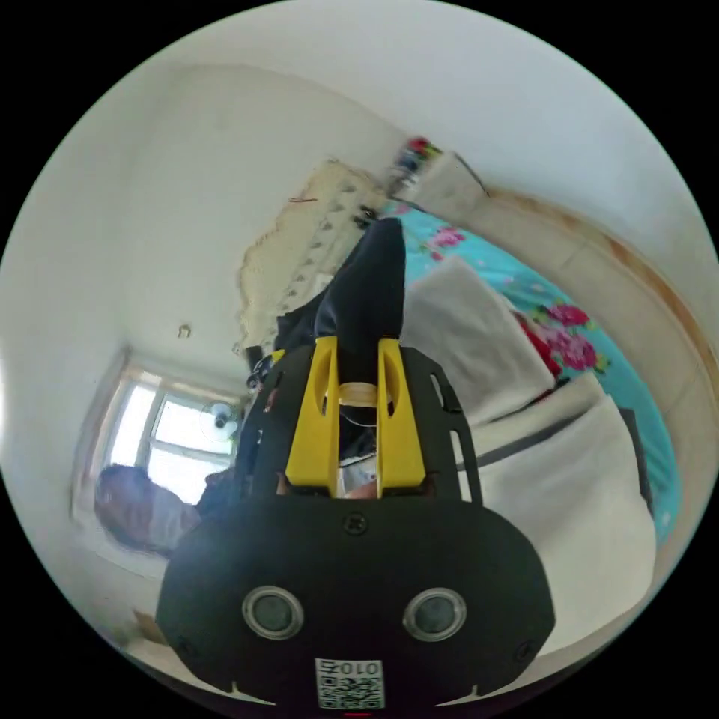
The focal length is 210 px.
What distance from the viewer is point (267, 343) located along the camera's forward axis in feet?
7.50

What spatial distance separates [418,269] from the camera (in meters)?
0.90
